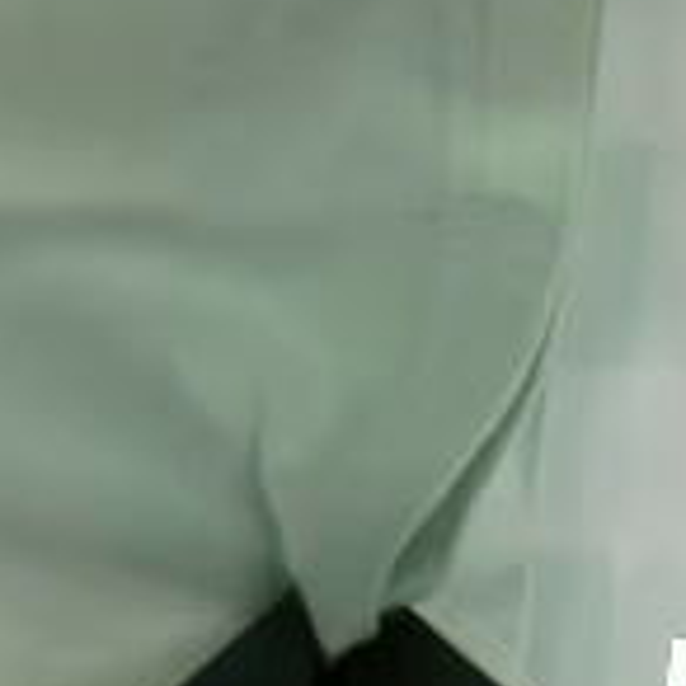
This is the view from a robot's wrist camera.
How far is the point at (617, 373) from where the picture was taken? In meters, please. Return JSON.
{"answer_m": 0.193}
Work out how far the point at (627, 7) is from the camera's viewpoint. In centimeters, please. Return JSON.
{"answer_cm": 17.0}
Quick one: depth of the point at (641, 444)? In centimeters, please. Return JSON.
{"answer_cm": 19.7}
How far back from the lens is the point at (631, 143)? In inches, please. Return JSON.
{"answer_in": 7.0}
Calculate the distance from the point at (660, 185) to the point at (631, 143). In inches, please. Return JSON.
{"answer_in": 0.3}
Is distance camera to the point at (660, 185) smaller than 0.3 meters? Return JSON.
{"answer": true}
